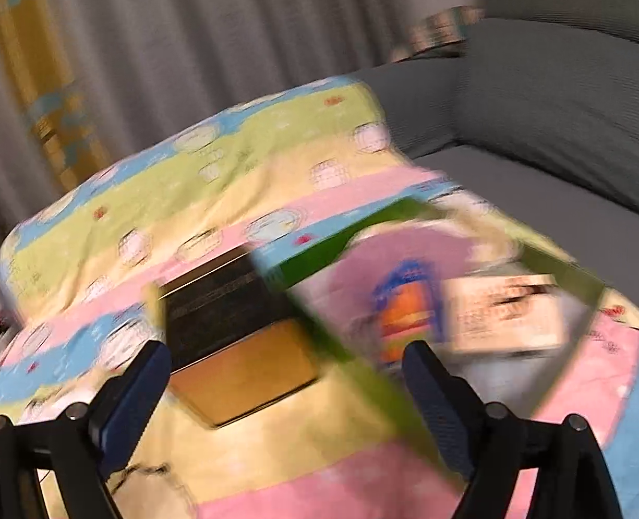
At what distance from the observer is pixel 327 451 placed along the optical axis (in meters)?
0.23

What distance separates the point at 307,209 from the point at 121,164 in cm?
46.5

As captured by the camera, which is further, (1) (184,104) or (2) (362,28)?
(2) (362,28)

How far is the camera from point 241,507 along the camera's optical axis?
194mm

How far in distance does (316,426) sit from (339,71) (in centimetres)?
118.6

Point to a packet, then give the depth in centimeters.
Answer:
[504, 316], 16.5 centimeters

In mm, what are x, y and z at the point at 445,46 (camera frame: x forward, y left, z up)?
(766, -400, 641)

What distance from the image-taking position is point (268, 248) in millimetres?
498

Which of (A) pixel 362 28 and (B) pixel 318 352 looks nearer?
(B) pixel 318 352

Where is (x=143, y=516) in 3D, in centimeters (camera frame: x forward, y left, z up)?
(18.6, 15.2, -23.5)

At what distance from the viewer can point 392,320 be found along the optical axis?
0.21 metres

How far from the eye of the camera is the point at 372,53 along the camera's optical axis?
108.5 cm

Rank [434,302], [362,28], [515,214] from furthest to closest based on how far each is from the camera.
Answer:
[362,28] → [515,214] → [434,302]

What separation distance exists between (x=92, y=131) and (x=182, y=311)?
3.073 feet

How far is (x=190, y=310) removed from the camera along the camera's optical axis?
277 mm

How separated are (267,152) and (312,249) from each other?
35.2cm

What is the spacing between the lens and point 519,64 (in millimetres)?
503

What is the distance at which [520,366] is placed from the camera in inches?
7.24
